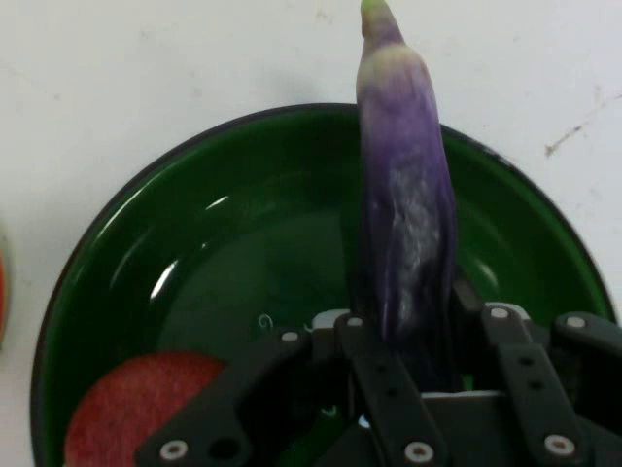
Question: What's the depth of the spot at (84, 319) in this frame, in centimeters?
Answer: approximately 23.3 centimeters

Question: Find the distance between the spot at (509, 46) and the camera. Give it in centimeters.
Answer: approximately 27.8 centimeters

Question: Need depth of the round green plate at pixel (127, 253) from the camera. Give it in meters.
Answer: approximately 0.240 meters

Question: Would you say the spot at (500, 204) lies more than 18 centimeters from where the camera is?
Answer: yes

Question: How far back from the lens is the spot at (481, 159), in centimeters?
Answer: approximately 23.6 centimeters

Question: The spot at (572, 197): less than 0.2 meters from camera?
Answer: no

